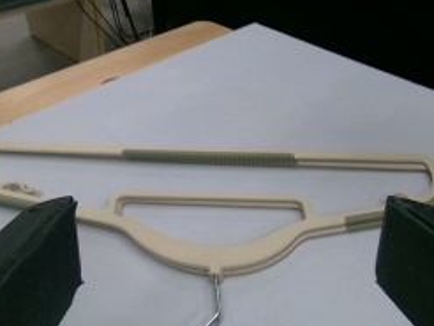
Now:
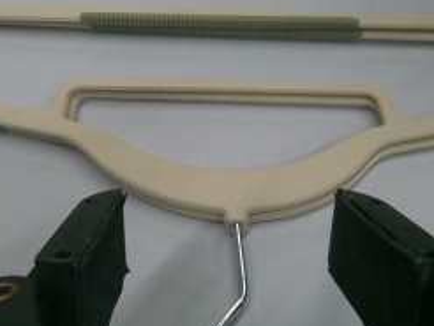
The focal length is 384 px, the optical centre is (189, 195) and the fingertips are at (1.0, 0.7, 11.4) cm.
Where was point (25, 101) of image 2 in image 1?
[90, 203]
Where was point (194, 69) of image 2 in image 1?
[192, 184]
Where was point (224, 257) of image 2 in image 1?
[208, 295]
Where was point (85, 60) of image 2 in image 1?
[125, 178]
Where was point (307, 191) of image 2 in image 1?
[257, 257]
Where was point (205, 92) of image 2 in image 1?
[199, 199]
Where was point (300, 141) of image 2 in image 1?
[255, 229]
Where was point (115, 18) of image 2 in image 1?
[143, 153]
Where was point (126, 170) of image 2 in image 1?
[151, 244]
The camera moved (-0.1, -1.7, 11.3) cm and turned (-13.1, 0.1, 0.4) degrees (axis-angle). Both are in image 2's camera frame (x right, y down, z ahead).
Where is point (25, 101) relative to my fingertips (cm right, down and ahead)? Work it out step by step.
Match in image 1: (90, 203)
Lens distortion: small
With the camera's turn undone = (90, 203) rotated by (13.1, -0.1, -0.4) degrees = (87, 115)
Parallax in x = 87 - 25 = 62 px
Pixels from centre = 87 - 189 = -102 px
Depth = (focal length · move right - pixels from centre · move ahead) / parallax = (384 · (-0.1) - (-102) · 11.3) / 62 = (-38.4 - (-1152.6)) / 62 = 1114.2 / 62 = 18.0 cm
Right of the camera = (x - centre x) · depth / focal length = (25 - 189) · 18.0 / 384 = -7.7 cm
Down from the camera = (y - centre y) · depth / focal length = (101 - 195) · 18.0 / 384 = -4.4 cm
Offset = (right, down, depth) - fingertips = (-7.7, -4.4, 18.0) - (1.0, 0.7, 11.4) = (-8.7, -5.1, 6.6) cm
Between the fingers? no
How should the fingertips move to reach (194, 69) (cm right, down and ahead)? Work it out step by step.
Match in image 1: (192, 184)
Lens distortion: small
With the camera's turn undone = (192, 184) rotated by (13.1, -0.1, -0.4) degrees = (191, 94)
Parallax in y = 94 - 69 = 25 px
Pixels from centre = 94 - 195 = -101 px
Depth = (focal length · move down - pixels from centre · move ahead) / parallax = (384 · (-1.7) - (-101) · 11.3) / 25 = (-652.8 - (-1141.3)) / 25 = 488.5 / 25 = 19.5 cm
Right of the camera = (x - centre x) · depth / focal length = (194 - 189) · 19.5 / 384 = 0.3 cm
Down from the camera = (y - centre y) · depth / focal length = (69 - 195) · 19.5 / 384 = -6.4 cm
Offset = (right, down, depth) - fingertips = (0.3, -6.4, 19.5) - (1.0, 0.7, 11.4) = (-0.7, -7.1, 8.1) cm
Between the fingers? no
